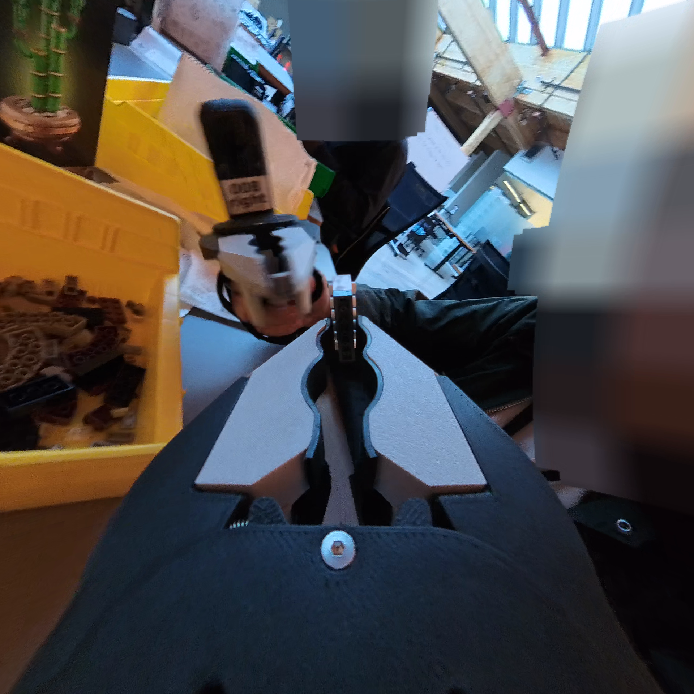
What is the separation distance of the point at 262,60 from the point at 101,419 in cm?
208.6

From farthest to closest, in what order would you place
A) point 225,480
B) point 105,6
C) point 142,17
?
point 142,17 > point 105,6 > point 225,480

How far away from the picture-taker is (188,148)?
368 mm

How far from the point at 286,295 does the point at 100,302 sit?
0.225 m

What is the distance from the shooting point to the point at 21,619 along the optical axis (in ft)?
0.472

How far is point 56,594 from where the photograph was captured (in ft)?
0.509

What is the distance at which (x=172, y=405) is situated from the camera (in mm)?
205

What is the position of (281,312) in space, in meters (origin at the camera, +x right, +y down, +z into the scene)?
(-0.057, -0.030, 0.256)

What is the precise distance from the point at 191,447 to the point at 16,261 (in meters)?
0.288

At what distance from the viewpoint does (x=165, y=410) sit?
199mm

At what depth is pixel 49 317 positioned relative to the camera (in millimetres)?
218

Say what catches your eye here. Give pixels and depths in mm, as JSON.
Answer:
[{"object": "yellow bin", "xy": [86, 240], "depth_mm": 240}]

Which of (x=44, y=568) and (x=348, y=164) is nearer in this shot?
(x=44, y=568)

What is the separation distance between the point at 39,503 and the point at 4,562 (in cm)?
2.8

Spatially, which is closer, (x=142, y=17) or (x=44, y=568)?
(x=44, y=568)

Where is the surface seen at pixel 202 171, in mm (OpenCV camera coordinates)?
(-191, -233, 387)

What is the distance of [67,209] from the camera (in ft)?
0.729

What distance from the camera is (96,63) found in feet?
0.918
